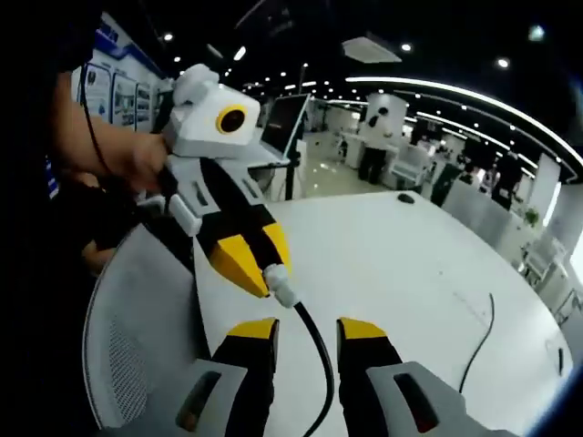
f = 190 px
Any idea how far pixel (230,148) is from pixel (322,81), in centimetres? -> 644.9
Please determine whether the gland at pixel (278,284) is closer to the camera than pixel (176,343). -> yes
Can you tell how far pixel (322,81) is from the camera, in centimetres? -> 476.0
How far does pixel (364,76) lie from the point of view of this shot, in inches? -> 151.8
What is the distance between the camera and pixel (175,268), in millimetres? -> 315
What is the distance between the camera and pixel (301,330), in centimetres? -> 29.6
